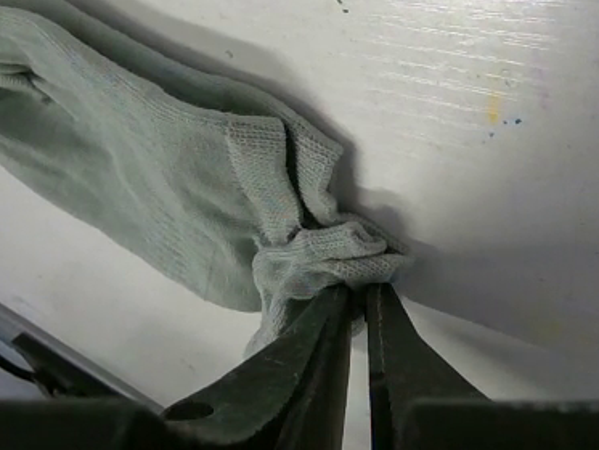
- checking depth order, the spot at 259,28 or the spot at 24,208 nearer the camera?
A) the spot at 259,28
B) the spot at 24,208
- A)
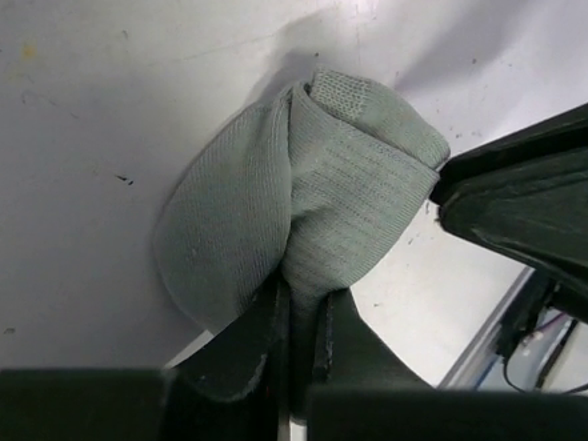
- checking depth order, the spot at 272,164 or the spot at 475,101 nearer the camera?
A) the spot at 272,164
B) the spot at 475,101
- A)
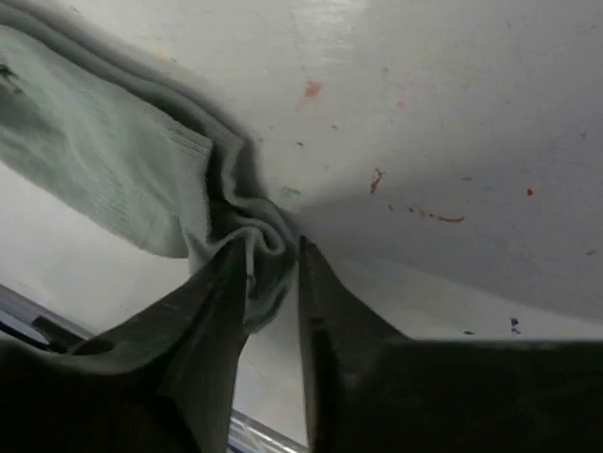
- checking depth order, the spot at 239,271 or the spot at 45,178 nearer the camera?
A) the spot at 45,178
B) the spot at 239,271
- B)
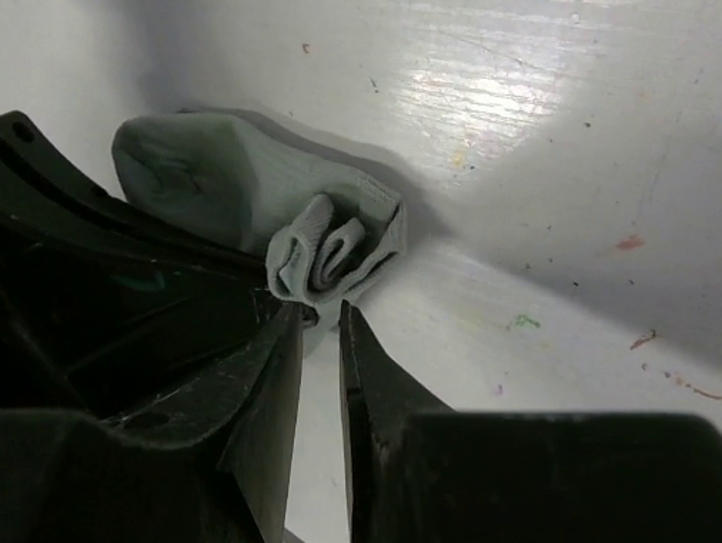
- checking depth order, the spot at 311,365 or the spot at 642,380 nearer the camera?
A) the spot at 642,380
B) the spot at 311,365
- A)
